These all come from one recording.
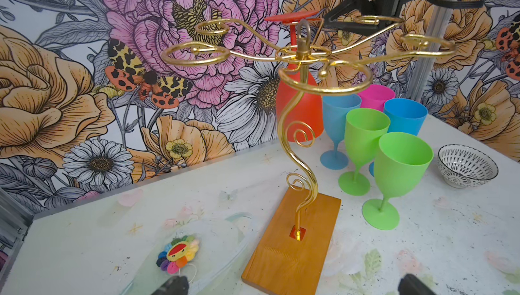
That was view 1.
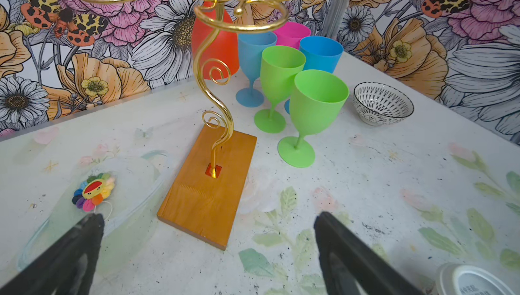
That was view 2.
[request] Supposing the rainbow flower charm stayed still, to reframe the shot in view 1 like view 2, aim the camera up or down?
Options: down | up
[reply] down
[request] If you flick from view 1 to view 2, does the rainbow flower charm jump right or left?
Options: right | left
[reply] left
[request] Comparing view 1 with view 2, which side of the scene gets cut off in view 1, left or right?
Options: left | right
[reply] right
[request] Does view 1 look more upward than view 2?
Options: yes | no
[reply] yes
